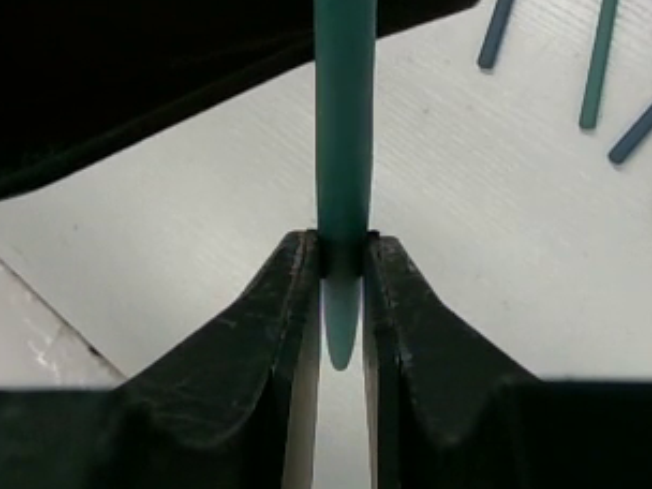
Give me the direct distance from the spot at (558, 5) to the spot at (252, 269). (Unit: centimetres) That's roughly 18.7 cm.
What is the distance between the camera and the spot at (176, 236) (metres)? That's 0.422 m.
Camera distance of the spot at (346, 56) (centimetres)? Estimated at 11.3 cm.
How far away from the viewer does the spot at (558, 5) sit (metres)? That's 0.362 m.
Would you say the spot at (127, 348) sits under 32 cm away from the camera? nope
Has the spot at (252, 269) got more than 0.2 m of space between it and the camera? yep
